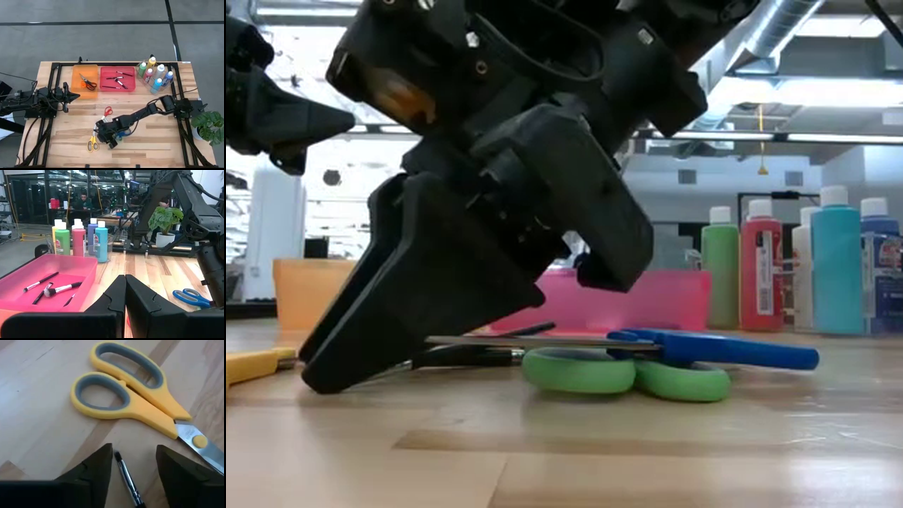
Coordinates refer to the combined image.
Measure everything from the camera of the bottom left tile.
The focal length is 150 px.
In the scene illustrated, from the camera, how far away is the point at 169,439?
108 millimetres

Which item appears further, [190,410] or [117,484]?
[190,410]

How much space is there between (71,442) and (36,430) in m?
0.025

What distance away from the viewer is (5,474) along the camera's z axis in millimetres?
96

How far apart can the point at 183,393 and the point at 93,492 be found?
10.4 centimetres

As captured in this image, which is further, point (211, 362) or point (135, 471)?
point (211, 362)

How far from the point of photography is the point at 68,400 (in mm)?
115

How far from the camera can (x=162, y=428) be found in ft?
0.345

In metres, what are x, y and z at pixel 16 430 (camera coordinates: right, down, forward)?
(-0.065, 0.005, 0.105)

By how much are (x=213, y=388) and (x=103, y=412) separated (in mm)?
98

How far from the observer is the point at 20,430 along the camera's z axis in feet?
0.346

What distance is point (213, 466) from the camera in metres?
0.100

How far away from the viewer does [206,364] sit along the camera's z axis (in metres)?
0.133

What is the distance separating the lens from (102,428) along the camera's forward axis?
0.355 feet

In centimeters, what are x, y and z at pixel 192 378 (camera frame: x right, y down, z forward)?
(7.0, -4.0, 12.7)

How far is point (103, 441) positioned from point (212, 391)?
10.2 centimetres
